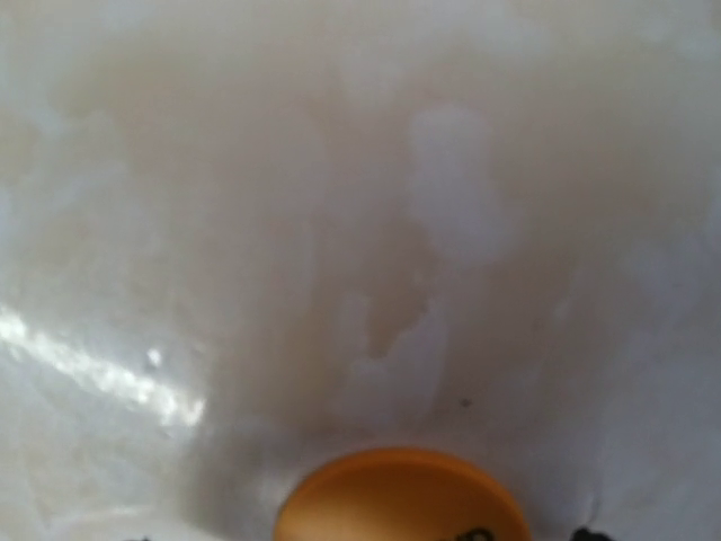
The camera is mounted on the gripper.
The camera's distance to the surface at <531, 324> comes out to 9.1 cm.
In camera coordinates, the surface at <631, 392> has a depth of 9.2 cm.
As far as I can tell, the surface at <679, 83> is 8.0 cm from the camera.
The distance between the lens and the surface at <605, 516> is 9.7 cm.
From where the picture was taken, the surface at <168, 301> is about 9.6 cm away.
